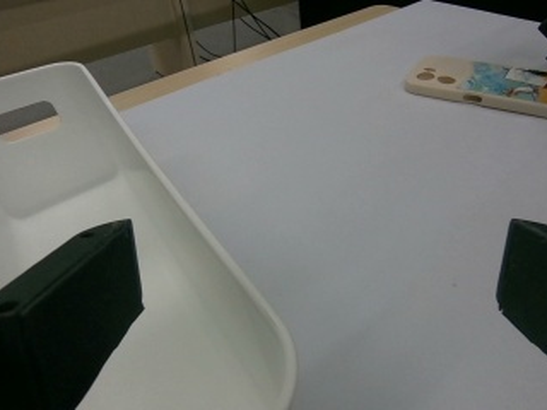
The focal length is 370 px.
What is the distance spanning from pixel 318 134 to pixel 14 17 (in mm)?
1470

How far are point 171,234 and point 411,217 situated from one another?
16.0cm

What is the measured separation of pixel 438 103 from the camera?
363mm

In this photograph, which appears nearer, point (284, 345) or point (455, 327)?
point (284, 345)

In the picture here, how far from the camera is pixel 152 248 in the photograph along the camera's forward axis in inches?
10.05

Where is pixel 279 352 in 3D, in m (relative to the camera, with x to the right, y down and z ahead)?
(0.002, 0.044, 0.111)

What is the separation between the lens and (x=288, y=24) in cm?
240.2

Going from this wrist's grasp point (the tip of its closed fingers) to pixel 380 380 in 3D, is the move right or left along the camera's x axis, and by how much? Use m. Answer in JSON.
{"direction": "right", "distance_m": 0.038}

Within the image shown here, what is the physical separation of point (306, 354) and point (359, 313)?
0.038 meters

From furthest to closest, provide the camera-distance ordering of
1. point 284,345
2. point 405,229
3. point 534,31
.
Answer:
point 534,31 → point 405,229 → point 284,345

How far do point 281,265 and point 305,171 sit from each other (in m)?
0.096

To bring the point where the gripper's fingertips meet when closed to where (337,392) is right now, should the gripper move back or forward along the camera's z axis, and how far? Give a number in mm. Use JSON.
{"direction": "forward", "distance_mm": 64}

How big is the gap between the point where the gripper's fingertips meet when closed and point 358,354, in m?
0.107

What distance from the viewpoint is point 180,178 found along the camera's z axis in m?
0.311

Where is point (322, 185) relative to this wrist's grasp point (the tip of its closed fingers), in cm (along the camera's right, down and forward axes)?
(2.4, -2.3, 17.6)

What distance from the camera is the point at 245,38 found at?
2.144 meters

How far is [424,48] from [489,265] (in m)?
0.343

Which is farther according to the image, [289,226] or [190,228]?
[289,226]

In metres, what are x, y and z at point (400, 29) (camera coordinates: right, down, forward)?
(0.180, -0.248, 0.515)

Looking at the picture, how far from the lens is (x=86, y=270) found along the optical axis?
0.072 meters

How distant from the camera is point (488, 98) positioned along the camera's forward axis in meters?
0.341

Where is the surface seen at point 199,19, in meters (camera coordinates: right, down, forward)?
(-0.325, -0.816, 1.639)

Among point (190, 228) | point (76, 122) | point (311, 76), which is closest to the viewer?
point (190, 228)

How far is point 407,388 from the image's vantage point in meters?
0.175

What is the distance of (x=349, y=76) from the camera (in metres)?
0.424

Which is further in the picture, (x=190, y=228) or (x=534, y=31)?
(x=534, y=31)

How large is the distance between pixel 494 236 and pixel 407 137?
0.124m
